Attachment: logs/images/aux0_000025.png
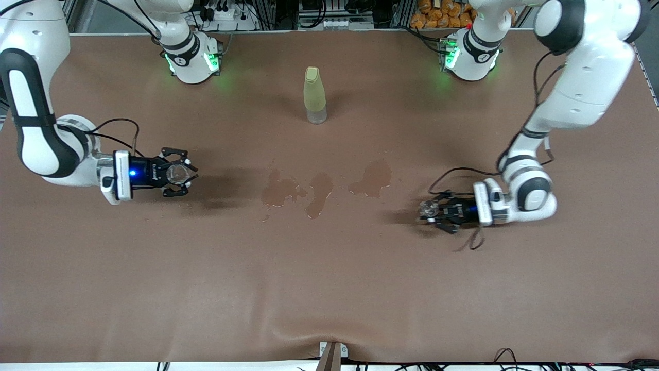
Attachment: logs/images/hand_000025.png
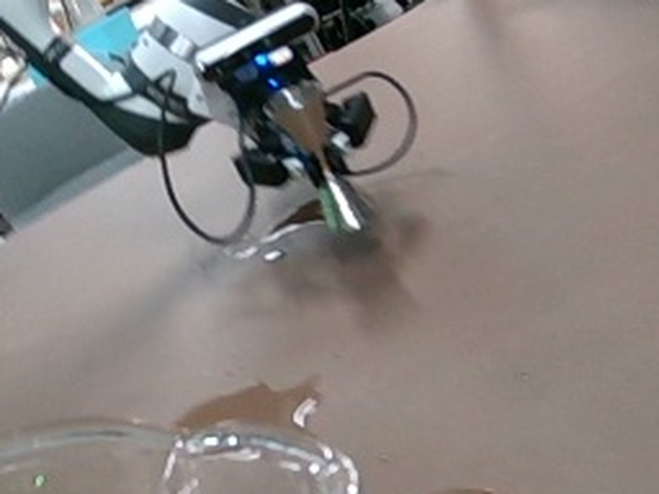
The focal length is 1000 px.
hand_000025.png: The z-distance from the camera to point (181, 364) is 84.2 cm.
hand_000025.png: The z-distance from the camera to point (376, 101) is 126.8 cm.
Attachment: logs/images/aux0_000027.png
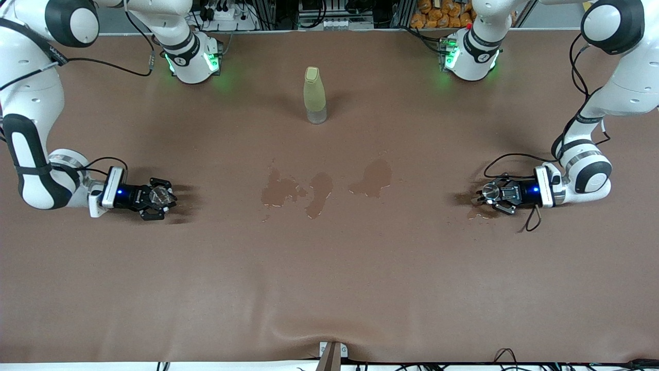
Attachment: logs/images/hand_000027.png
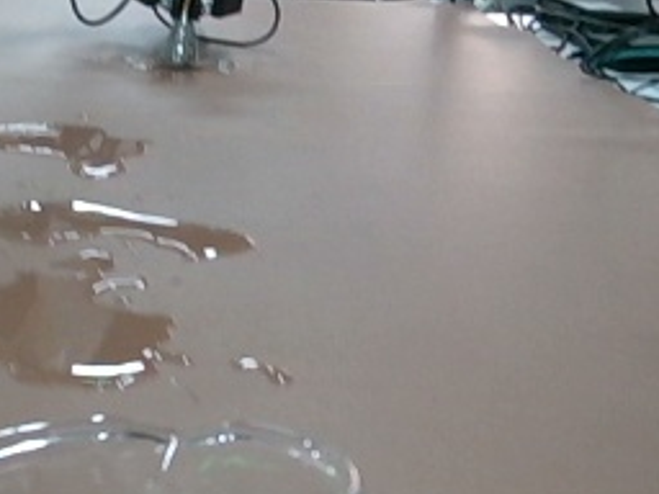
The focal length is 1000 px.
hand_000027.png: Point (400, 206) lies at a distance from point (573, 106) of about 39.4 cm.
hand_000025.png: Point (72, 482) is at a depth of 13.7 cm.
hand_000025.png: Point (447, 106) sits 111.6 cm from the camera.
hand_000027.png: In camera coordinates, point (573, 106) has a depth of 98.3 cm.
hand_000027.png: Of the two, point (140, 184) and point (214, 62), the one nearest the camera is point (140, 184).
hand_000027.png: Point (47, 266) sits 51.5 cm from the camera.
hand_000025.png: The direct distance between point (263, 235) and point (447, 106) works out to 25.7 cm.
